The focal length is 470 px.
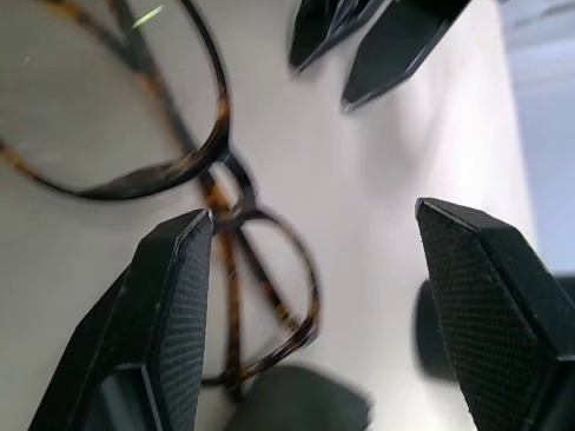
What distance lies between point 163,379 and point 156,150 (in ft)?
0.230

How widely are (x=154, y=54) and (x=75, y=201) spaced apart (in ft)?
0.150

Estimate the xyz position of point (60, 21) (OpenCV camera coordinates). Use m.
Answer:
(-0.050, -0.043, 0.098)

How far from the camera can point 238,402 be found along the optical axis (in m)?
0.135

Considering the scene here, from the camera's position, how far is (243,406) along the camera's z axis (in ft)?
0.444

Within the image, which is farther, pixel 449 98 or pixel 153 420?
pixel 449 98

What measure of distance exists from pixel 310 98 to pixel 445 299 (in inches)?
4.31

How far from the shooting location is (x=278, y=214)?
0.157 metres

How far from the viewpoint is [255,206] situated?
14.7cm

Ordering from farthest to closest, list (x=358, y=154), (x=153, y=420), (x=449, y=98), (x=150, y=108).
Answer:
(x=449, y=98)
(x=358, y=154)
(x=150, y=108)
(x=153, y=420)

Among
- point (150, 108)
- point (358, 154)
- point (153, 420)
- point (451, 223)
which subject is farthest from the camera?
point (358, 154)

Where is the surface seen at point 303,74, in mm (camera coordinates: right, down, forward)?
(6, -54, 175)

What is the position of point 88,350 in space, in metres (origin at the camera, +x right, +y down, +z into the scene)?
(-0.027, 0.018, 0.061)

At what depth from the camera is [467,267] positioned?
0.258 ft

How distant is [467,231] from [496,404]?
0.027m

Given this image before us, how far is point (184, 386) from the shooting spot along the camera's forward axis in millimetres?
73

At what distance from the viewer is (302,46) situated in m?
0.153

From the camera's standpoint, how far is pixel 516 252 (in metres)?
0.072

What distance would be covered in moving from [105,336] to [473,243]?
57mm

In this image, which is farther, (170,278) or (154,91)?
(154,91)

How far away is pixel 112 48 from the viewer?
0.358 feet

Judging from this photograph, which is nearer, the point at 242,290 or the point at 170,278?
the point at 170,278

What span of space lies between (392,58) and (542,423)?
5.85 inches
